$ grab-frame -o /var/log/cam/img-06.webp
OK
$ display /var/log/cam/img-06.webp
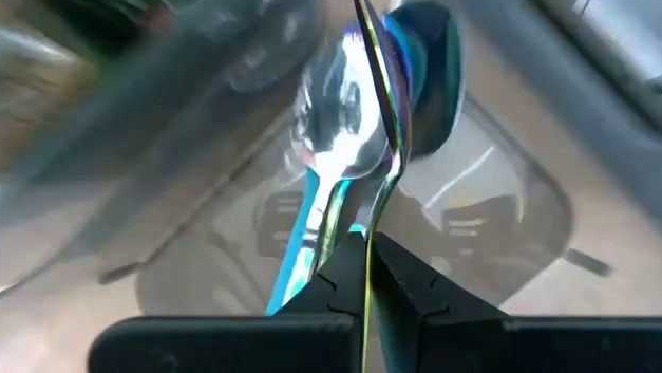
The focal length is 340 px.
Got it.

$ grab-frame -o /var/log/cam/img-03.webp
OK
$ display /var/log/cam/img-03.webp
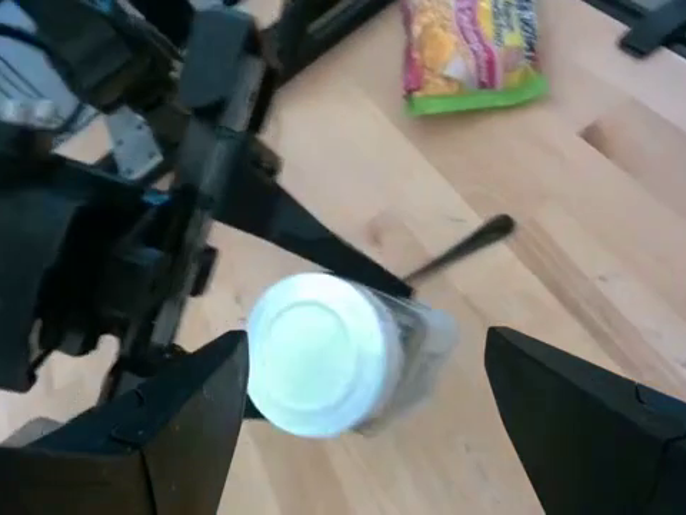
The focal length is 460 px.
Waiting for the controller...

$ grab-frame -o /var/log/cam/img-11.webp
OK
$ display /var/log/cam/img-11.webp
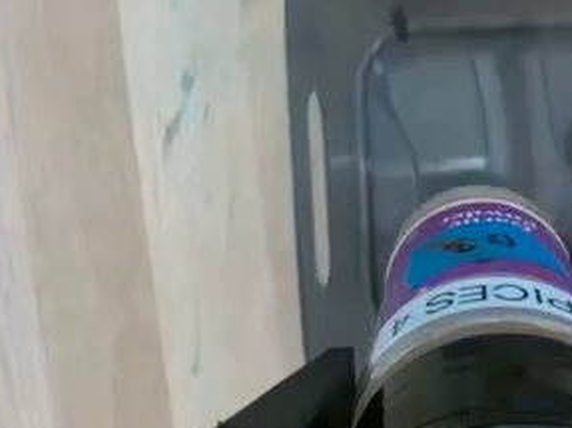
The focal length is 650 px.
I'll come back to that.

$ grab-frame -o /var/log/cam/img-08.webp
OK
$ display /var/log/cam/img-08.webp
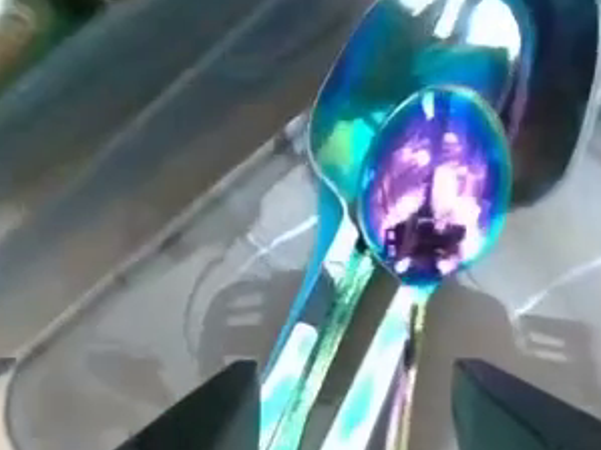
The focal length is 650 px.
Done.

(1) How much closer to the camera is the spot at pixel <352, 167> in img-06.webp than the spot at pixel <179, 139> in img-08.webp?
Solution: 2 inches.
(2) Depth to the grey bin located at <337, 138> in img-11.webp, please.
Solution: 10 inches.
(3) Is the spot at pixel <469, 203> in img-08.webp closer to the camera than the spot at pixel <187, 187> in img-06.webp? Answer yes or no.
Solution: Yes.
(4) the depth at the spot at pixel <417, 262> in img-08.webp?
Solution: 5 inches.
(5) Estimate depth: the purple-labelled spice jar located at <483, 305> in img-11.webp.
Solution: 3 inches.
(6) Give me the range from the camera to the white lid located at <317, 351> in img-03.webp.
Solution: 5 inches.
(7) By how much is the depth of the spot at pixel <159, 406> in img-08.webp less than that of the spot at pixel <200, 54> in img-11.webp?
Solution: 4 inches.
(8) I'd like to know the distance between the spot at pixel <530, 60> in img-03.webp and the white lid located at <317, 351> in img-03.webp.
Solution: 13 inches.
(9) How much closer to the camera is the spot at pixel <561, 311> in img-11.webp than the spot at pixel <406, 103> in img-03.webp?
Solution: 13 inches.
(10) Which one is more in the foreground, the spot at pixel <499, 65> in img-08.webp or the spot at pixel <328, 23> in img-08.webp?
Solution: The spot at pixel <499, 65> in img-08.webp.
